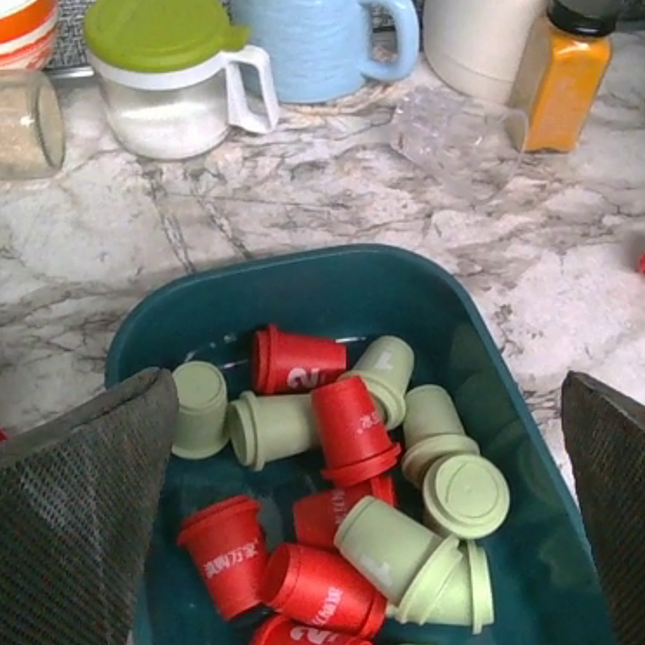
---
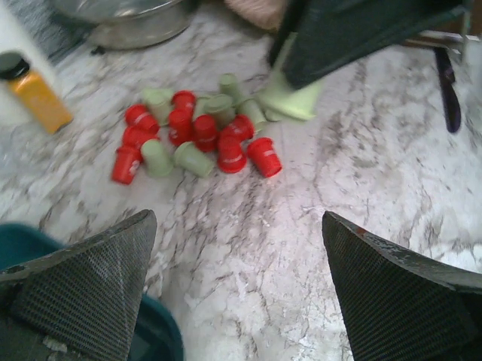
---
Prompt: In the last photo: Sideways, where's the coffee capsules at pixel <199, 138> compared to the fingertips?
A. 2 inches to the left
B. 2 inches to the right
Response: A. 2 inches to the left

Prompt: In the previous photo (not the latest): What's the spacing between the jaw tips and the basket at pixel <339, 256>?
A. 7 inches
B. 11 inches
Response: A. 7 inches

